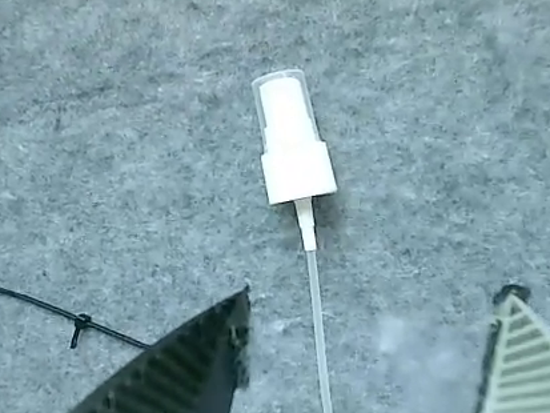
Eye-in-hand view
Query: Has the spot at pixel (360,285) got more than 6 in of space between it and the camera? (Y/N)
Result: Y.
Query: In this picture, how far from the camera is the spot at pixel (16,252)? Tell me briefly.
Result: 9.3 in or so.
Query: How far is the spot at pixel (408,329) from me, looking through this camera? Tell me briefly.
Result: The camera is 8.1 in from the spot at pixel (408,329).
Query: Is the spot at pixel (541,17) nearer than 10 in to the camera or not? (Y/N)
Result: Y.
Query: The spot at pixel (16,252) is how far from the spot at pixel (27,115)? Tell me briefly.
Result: They're about 2.1 in apart.
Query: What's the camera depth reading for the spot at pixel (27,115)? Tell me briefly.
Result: I'd estimate 9.0 in.
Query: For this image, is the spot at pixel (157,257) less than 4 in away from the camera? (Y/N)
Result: N.
